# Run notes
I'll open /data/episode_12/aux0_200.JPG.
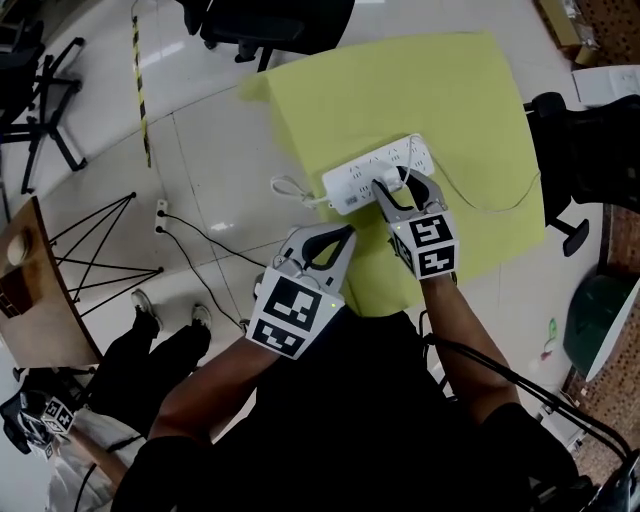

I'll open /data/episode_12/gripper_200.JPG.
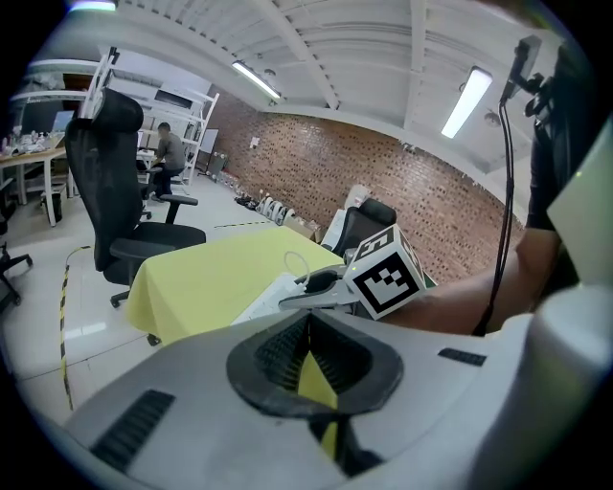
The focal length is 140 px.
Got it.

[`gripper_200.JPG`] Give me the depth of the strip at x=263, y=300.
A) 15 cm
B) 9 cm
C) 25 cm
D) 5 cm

C)

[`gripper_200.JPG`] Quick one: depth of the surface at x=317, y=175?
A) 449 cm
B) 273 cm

B)

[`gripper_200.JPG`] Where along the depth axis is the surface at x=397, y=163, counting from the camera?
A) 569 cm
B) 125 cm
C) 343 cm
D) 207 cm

D)

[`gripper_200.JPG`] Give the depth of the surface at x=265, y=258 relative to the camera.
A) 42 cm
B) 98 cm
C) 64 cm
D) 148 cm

A)

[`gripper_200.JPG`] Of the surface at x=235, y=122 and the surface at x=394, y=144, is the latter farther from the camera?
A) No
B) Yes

A)

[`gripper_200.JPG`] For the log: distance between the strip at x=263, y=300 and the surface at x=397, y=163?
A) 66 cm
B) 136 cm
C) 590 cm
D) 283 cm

D)

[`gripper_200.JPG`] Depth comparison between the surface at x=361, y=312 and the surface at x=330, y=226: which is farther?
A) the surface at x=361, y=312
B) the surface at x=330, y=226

B)

